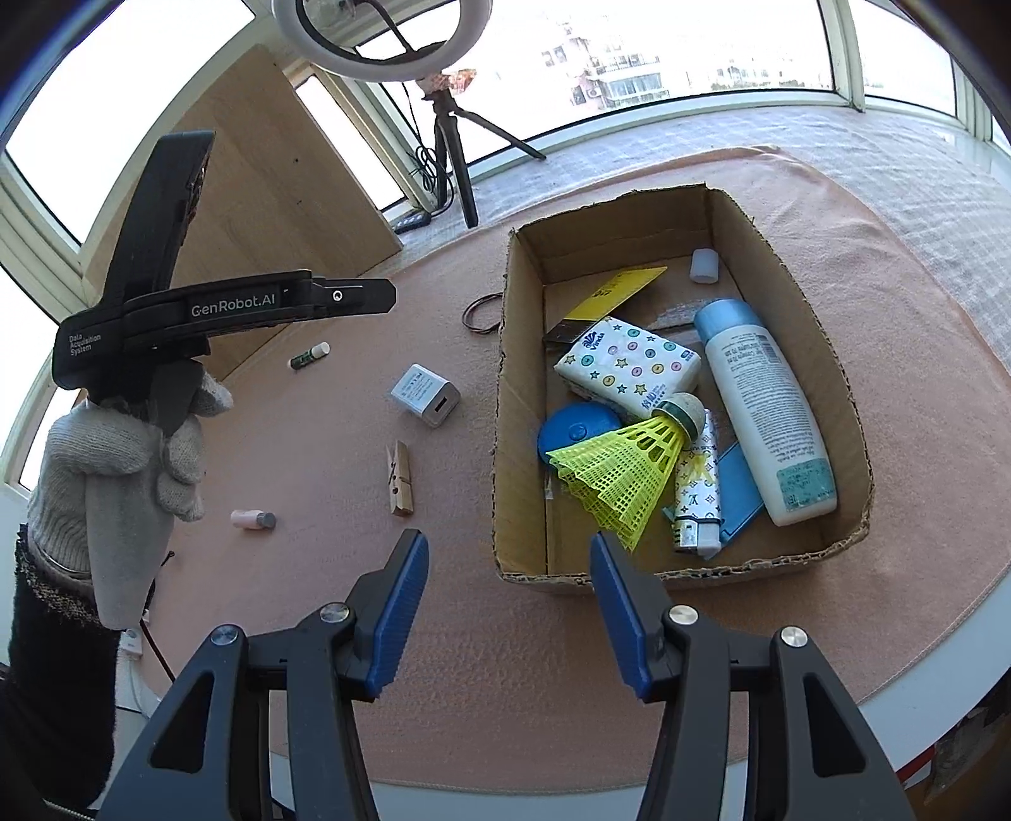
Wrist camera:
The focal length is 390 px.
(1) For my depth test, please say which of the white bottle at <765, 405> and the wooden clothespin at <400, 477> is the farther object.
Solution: the wooden clothespin
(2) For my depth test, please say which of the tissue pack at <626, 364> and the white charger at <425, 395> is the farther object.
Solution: the white charger
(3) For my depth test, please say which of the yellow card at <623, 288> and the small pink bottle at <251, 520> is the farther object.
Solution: the small pink bottle
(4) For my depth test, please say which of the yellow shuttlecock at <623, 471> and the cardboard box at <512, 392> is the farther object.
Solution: the cardboard box
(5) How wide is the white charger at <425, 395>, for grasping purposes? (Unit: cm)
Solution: 3.4cm
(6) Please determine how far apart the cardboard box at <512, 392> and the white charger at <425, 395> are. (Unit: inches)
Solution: 3.8in
